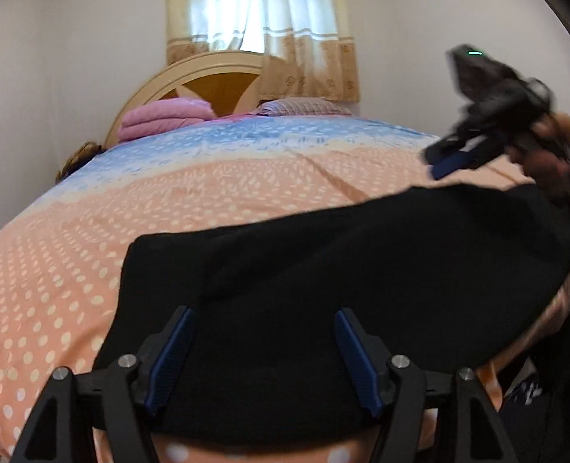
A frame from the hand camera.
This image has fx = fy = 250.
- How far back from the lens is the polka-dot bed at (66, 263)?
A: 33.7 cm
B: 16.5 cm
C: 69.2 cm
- B: 16.5 cm
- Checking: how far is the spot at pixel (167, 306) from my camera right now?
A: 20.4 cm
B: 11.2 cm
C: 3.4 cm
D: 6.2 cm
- B: 11.2 cm
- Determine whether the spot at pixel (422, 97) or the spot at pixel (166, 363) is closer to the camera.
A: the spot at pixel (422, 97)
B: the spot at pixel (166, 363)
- B: the spot at pixel (166, 363)
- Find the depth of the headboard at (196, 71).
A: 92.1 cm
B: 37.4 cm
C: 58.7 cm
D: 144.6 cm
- D: 144.6 cm
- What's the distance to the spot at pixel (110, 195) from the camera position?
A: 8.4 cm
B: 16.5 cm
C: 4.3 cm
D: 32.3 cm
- D: 32.3 cm
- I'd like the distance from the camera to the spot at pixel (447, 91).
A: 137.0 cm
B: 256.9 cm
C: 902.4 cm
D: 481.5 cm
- A: 137.0 cm
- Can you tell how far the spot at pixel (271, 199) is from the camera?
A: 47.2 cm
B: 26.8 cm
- B: 26.8 cm
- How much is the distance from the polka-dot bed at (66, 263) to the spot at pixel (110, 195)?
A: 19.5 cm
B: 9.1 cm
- A: 19.5 cm
